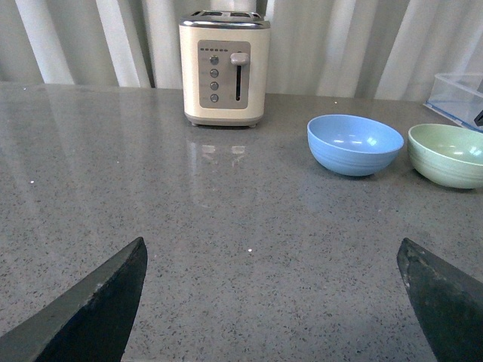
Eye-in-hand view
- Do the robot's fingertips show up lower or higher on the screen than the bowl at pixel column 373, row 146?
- Lower
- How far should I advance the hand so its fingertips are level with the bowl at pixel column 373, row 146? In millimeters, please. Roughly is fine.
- 354 mm
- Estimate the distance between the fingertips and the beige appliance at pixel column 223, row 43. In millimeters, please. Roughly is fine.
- 448 mm
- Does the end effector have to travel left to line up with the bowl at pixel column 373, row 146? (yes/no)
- No
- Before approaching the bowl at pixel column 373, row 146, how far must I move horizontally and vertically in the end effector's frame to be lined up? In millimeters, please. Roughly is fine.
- Right: 196 mm, then down: 111 mm
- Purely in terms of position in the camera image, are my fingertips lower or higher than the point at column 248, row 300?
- Higher
